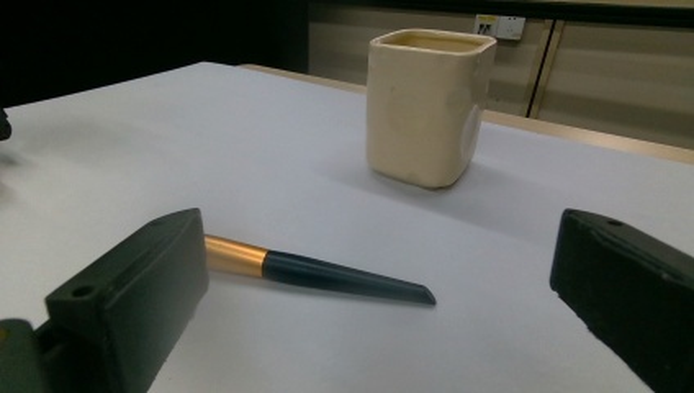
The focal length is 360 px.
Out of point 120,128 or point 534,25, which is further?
point 534,25

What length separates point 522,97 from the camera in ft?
4.488

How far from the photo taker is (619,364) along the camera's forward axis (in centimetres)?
16.4

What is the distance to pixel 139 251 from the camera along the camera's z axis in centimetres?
6.6

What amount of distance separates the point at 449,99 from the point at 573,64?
1287 millimetres

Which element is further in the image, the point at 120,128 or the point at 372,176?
the point at 120,128

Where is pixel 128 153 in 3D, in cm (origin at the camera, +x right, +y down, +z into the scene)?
(-21.6, -4.2, 35.1)

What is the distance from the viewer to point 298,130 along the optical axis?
39.5 centimetres

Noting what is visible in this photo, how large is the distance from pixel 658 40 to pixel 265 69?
118.6 cm

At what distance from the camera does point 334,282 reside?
19.9 centimetres

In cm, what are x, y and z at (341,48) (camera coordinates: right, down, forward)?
(-2.4, -70.0, 168.4)

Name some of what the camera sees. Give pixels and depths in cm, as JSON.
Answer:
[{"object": "cream square cup", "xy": [429, 105], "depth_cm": 24.9}]

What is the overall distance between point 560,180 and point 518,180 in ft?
0.120

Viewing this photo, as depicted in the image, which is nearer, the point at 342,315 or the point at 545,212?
the point at 342,315

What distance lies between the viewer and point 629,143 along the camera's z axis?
1.366ft

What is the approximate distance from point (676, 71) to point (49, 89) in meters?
1.793

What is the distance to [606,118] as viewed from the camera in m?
1.251

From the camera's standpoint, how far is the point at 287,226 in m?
0.253
